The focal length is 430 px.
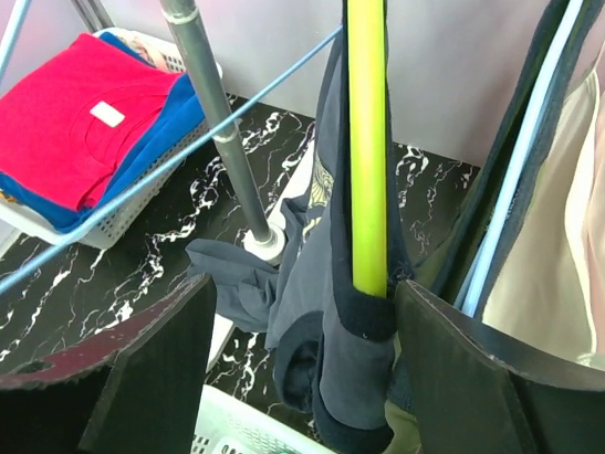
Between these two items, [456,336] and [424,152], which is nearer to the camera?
[456,336]

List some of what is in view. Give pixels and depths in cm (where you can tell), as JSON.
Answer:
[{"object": "cream garment", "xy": [566, 251]}, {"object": "folded red garment", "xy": [69, 118], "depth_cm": 60.5}]

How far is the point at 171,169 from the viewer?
0.675 meters

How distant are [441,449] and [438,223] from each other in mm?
530

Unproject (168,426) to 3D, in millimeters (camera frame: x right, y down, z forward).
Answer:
(-32, 48, 102)

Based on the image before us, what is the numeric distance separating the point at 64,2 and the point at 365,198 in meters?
0.746

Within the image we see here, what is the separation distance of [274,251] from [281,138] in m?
0.218

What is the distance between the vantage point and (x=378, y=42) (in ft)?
0.424

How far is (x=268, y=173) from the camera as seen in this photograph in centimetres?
67.3

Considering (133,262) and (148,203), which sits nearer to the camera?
(133,262)

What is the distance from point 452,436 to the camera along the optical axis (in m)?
0.091

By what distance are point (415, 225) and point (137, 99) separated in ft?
1.441

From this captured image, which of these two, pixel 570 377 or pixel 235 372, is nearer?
pixel 570 377

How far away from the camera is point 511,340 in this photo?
0.091 metres

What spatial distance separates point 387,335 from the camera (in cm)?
14.6

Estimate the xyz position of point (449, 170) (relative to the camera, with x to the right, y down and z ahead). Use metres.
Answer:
(0.218, -0.084, 0.641)

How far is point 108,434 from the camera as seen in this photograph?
0.237 feet

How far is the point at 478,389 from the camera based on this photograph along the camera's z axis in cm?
7.7
